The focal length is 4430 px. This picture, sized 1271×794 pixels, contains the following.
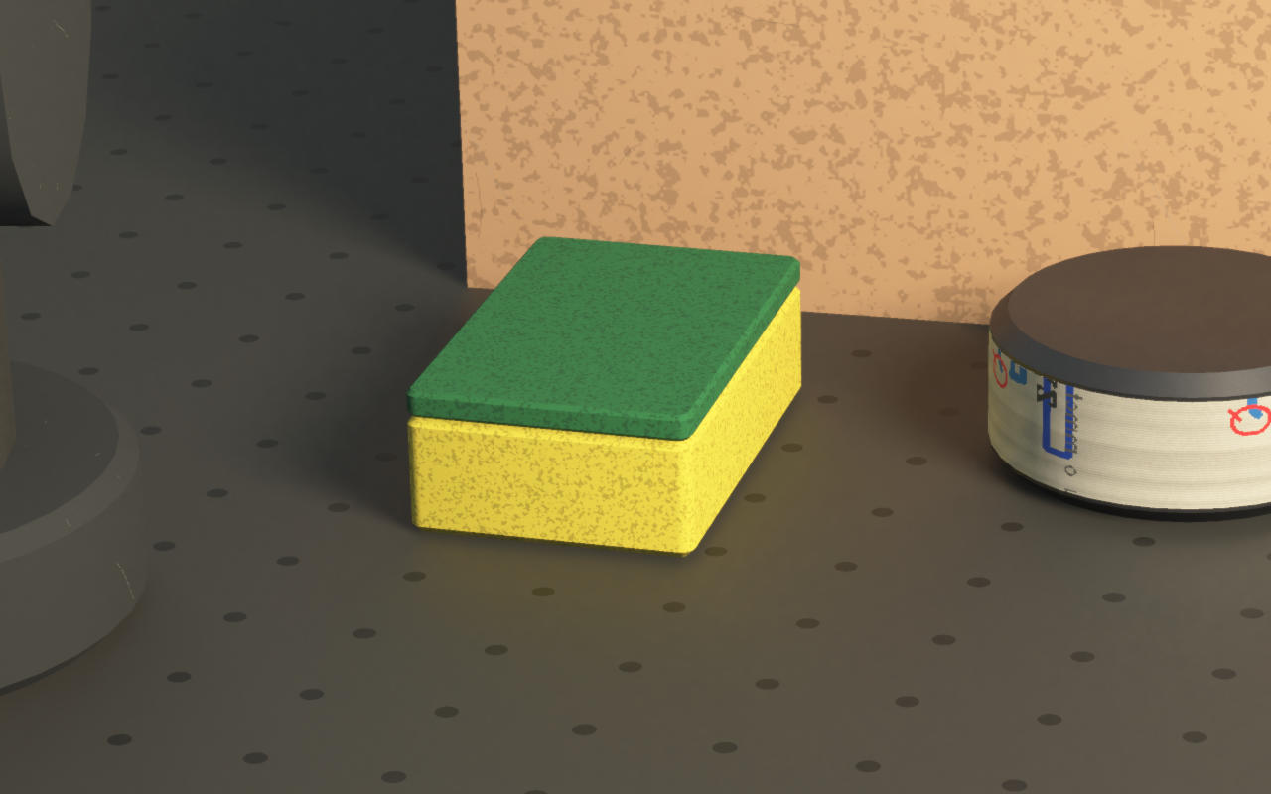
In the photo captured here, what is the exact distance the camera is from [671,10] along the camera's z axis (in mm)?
1060

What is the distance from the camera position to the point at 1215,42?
1030mm

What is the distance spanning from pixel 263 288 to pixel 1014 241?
7.43 inches

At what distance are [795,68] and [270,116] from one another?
0.714 ft

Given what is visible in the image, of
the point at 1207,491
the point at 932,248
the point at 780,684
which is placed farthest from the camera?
the point at 932,248

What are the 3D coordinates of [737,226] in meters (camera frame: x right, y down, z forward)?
(0.025, -0.041, 1.078)

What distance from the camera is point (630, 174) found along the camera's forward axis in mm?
1079

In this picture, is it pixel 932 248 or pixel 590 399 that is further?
pixel 932 248

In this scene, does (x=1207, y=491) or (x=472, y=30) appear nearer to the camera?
(x=1207, y=491)

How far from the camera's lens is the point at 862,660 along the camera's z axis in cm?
90.3

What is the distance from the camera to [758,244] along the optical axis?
1078mm

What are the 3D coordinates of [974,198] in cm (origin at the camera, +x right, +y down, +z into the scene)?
(8.1, -4.7, 106.0)

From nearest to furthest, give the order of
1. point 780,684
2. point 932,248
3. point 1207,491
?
1. point 780,684
2. point 1207,491
3. point 932,248

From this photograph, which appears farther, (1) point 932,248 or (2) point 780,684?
(1) point 932,248

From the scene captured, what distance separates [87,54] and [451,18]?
384 mm

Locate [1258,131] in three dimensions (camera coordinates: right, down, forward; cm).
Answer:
(14.5, -6.2, 103.5)

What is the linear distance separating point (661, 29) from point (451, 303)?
8.8 cm

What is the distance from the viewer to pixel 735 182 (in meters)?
1.073

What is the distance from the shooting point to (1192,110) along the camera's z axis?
1038 millimetres

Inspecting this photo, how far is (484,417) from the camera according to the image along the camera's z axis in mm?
950

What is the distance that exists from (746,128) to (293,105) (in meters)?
0.207

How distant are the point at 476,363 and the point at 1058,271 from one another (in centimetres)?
13.8

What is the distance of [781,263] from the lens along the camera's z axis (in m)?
1.019
